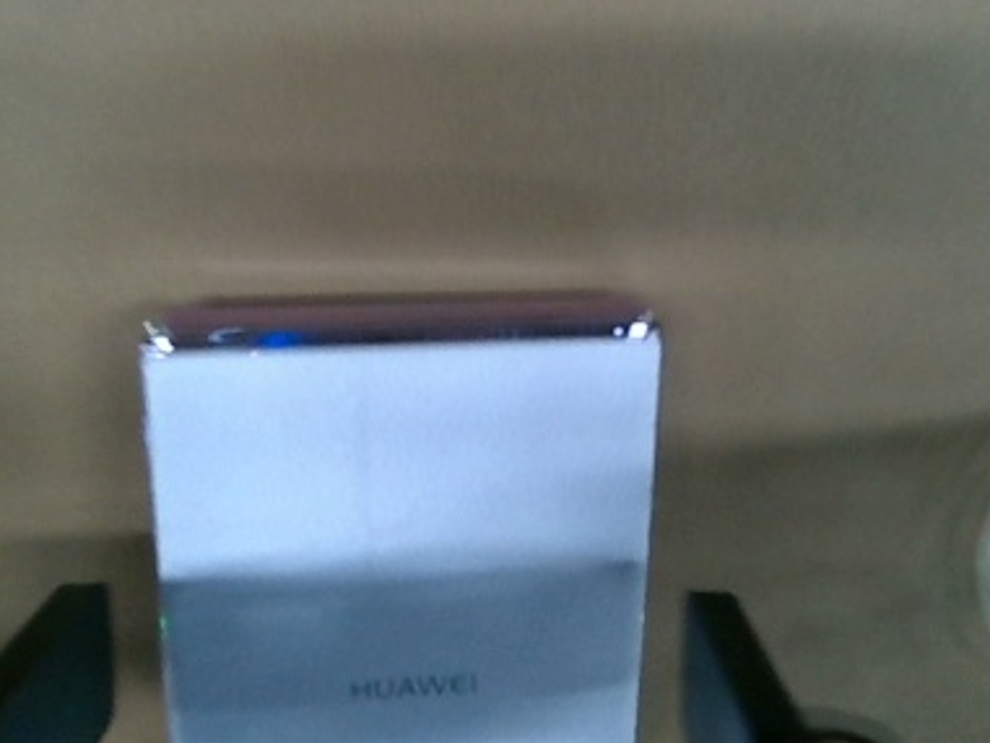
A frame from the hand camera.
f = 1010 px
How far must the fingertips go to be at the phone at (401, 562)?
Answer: 20 millimeters
